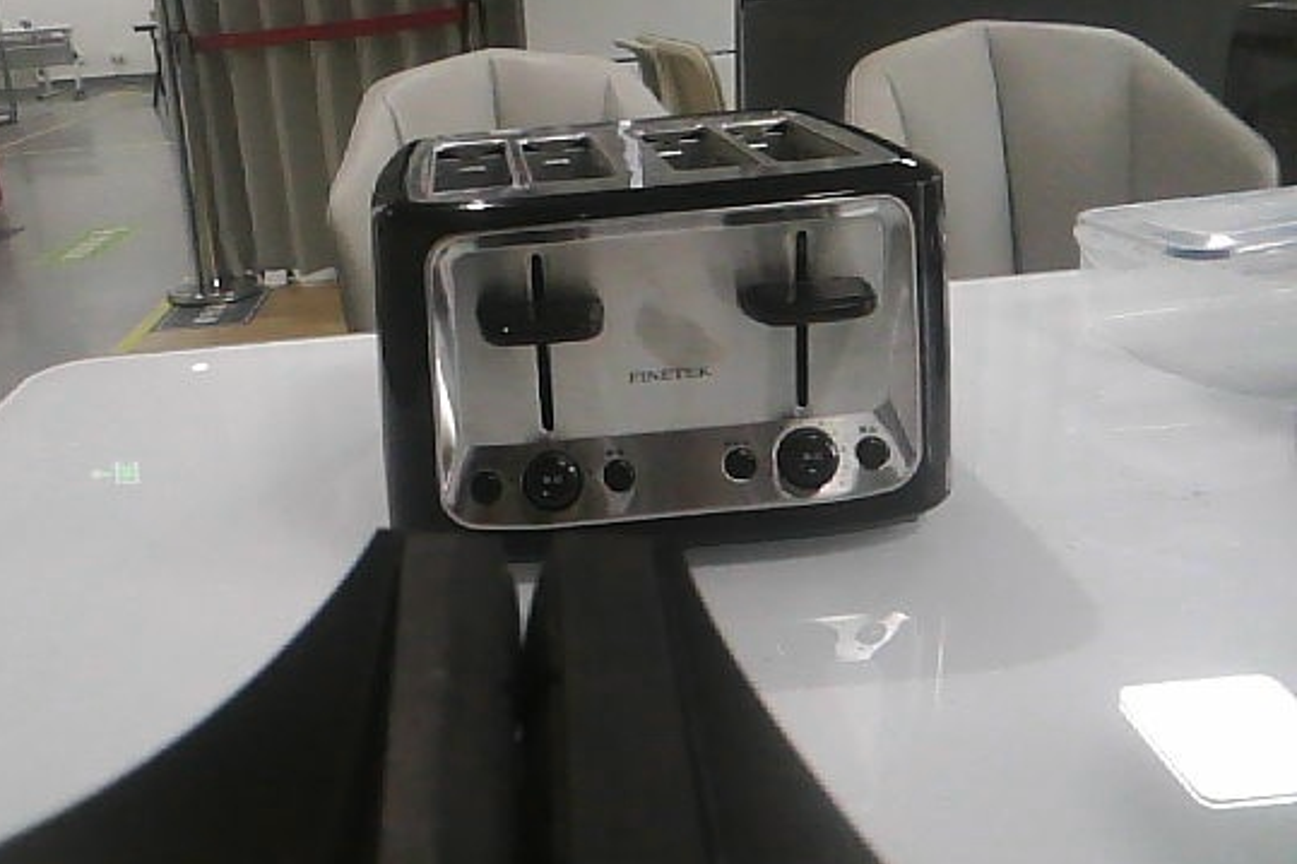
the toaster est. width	25 centimeters
